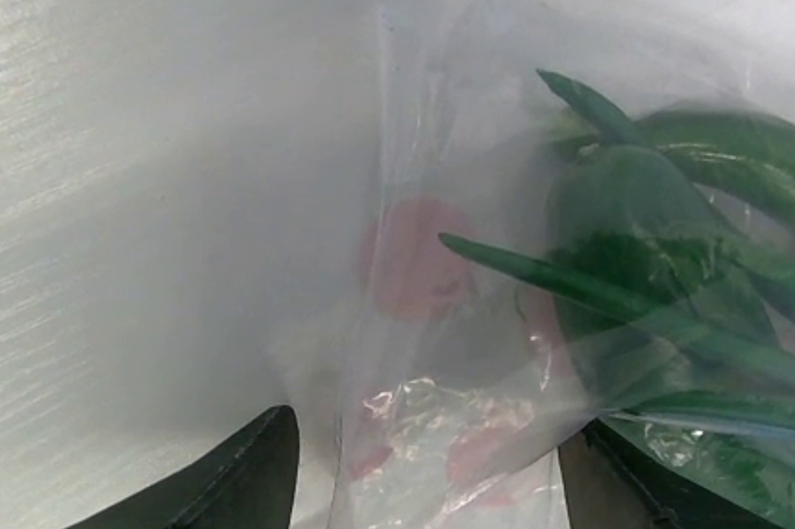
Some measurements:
Query: Horizontally in the image, is the zip-top bag at (457, 498) on the left or the right of the green plastic onion at (771, 311)?
Result: left
Query: For the green plastic onion at (771, 311) to reach the zip-top bag at (457, 498), which vertical direction in the image does it need to move?
Result: down
